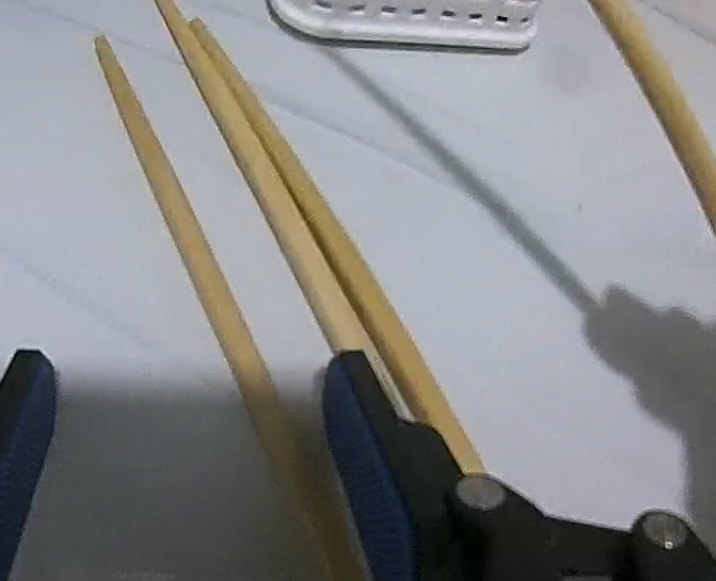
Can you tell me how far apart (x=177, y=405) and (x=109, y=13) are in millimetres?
132

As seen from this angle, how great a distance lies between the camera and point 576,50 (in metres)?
0.24

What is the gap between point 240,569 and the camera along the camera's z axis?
0.378 ft

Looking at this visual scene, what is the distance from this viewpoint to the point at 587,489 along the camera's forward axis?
5.64 inches

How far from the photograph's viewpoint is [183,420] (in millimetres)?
127

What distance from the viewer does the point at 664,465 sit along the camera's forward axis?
152 mm

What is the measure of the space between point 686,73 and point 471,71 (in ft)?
0.41

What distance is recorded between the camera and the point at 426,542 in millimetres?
81

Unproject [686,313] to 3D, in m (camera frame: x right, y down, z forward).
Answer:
(0.100, 0.010, 0.180)

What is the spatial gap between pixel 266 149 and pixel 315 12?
0.179 ft

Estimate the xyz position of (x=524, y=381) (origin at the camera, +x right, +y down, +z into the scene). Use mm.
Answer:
(41, 22, 154)

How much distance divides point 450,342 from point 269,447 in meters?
0.05

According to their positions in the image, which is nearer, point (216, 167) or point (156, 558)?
point (156, 558)

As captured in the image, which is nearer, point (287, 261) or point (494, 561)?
point (494, 561)

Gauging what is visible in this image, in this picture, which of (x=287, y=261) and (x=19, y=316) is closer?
(x=19, y=316)

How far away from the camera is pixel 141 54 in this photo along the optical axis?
0.18 metres

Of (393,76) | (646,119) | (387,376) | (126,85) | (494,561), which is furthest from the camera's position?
(646,119)

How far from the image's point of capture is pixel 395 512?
8.7 centimetres

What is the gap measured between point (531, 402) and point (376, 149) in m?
0.08

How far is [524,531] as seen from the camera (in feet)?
0.26

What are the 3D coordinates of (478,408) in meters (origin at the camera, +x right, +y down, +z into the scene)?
(0.028, 0.027, 0.146)

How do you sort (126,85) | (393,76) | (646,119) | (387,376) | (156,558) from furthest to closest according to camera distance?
(646,119) → (393,76) → (126,85) → (387,376) → (156,558)
